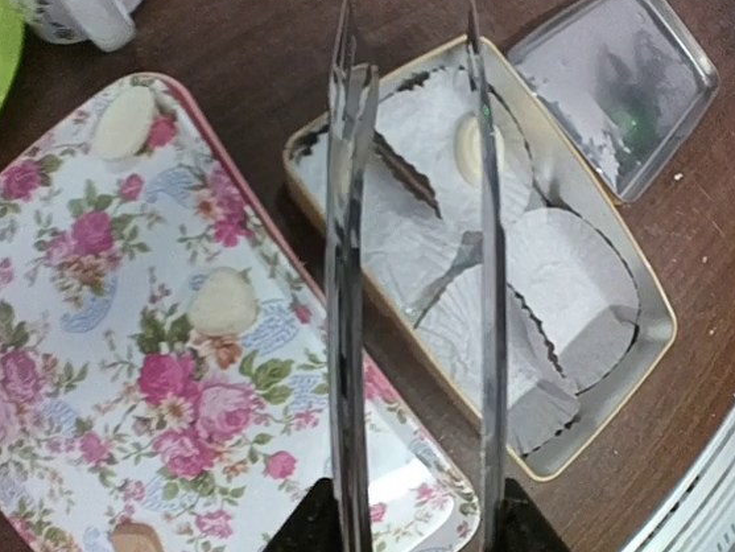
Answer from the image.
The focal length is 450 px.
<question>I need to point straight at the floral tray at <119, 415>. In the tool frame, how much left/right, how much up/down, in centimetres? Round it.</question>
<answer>Left 14 centimetres / down 5 centimetres.</answer>
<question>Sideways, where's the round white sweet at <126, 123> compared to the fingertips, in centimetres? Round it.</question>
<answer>Left 14 centimetres.</answer>
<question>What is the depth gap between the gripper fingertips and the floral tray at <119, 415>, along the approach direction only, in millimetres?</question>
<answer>Roughly 68 millimetres.</answer>
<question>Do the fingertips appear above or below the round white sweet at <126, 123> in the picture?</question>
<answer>Below.</answer>
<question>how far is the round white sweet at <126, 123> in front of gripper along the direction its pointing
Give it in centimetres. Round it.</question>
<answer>Roughly 12 centimetres.</answer>
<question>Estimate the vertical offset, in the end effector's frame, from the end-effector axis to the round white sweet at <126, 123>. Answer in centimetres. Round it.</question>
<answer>Up 8 centimetres.</answer>
